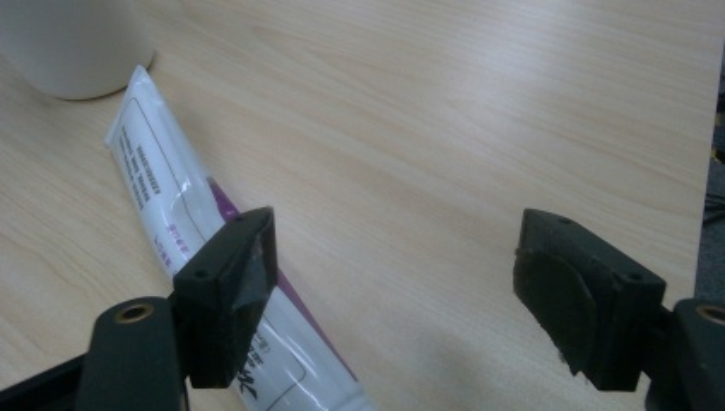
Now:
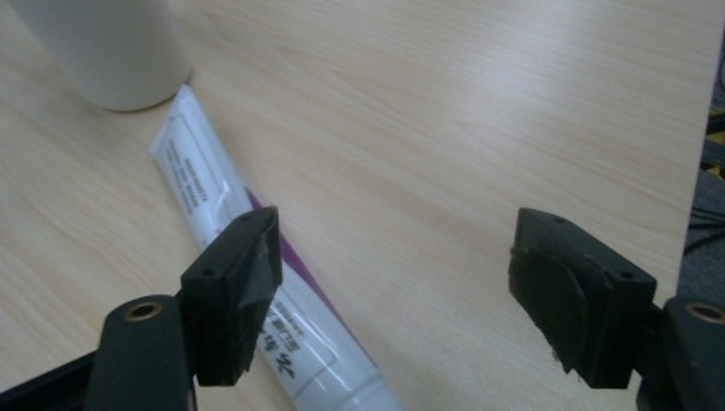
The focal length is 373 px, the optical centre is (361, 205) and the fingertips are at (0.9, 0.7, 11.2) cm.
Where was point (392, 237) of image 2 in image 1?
[376, 228]
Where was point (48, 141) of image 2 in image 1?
out of view
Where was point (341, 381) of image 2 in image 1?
[314, 398]
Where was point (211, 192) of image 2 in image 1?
[165, 184]
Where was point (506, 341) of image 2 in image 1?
[507, 342]
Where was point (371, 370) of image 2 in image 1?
[350, 386]
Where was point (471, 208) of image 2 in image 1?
[463, 193]
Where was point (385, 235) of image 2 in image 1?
[369, 227]
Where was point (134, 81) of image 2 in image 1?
[86, 65]
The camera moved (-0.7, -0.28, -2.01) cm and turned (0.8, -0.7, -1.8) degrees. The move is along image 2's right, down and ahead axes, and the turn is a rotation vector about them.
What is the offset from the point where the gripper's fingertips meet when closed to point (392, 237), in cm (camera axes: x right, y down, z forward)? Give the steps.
Same point in image 1: (376, 228)
Lens distortion: small
Without the rotation = (376, 228) rotated by (-0.8, 0.7, 1.8) degrees = (380, 234)
Disparity in x = 380 − 392 = -12 px
Pixels from centre = 380 − 361 = 19 px
Depth = (focal length × move right − pixels from centre × move ahead) ÷ disparity = (373 × (-0.7) − 19 × (-2.01)) ÷ (-12) = (-261.1 − (-38.19)) ÷ (-12) = -222.91 ÷ (-12) = 18.6 cm
Right of the camera = (x − centre x) × depth ÷ focal length = (392 − 361) × 18.6 ÷ 373 = 1.5 cm
Down from the camera = (y − centre y) × depth ÷ focal length = (237 − 205) × 18.6 ÷ 373 = 1.6 cm
Offset = (right, down, depth) − fingertips = (1.5, 1.6, 18.6) − (0.9, 0.7, 11.2) = (0.6, 0.9, 7.4) cm
Between the fingers? no
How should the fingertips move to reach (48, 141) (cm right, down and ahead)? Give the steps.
Same point in image 1: out of view, so can't triangulate
Depth by eye ≈ 22.5 cm
Right of the camera ≈ -19.1 cm
Down from the camera ≈ -3.9 cm
Offset = (right, down, depth) − fingertips = (-19.1, -3.9, 22.5) − (0.9, 0.7, 11.2) = (-20.0, -4.6, 11.3) cm
Between the fingers? no
